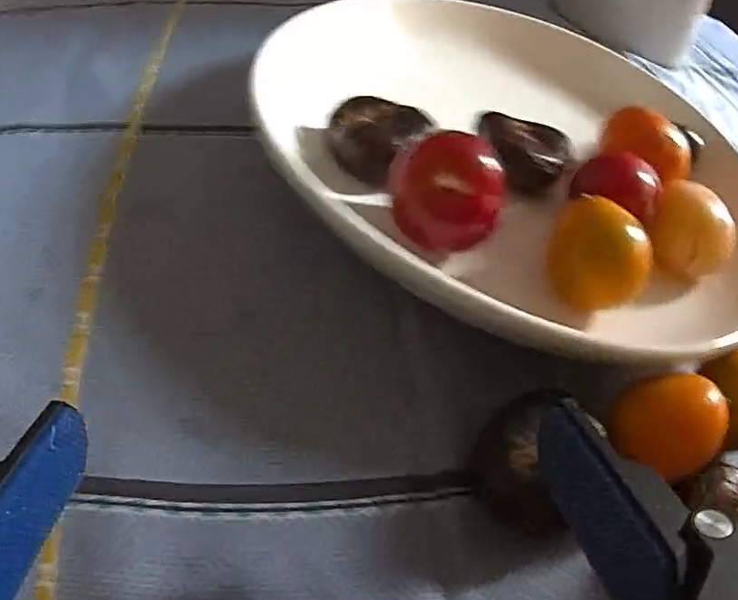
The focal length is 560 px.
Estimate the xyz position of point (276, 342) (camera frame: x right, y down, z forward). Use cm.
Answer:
(-2.9, 1.3, 17.4)

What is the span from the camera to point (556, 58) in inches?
12.27

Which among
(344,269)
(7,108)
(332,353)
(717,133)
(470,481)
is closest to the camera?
(470,481)

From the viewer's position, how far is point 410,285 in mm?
159

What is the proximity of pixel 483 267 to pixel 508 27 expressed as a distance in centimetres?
20.1

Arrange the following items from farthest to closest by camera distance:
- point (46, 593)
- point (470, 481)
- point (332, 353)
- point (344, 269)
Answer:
point (344, 269) → point (332, 353) → point (470, 481) → point (46, 593)

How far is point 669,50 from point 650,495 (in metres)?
0.458

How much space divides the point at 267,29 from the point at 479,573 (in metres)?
0.319

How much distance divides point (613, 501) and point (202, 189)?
18.6cm

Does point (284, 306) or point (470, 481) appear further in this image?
point (284, 306)

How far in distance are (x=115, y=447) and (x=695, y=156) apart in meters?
0.300

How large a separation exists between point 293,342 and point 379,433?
0.041 meters

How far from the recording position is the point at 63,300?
0.168 metres

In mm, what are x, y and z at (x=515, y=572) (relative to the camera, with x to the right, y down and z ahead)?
(42, 76, 138)

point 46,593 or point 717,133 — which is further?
point 717,133

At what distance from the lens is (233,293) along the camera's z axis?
0.603 feet

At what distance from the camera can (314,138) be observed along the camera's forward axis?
218 millimetres

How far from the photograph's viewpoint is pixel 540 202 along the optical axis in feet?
0.747

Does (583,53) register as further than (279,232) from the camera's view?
Yes

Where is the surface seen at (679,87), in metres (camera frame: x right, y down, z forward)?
(0.262, -0.167, 0.384)

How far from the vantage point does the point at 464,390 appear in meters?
0.175

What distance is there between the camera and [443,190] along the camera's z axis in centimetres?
17.2

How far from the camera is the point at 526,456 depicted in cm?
13.9
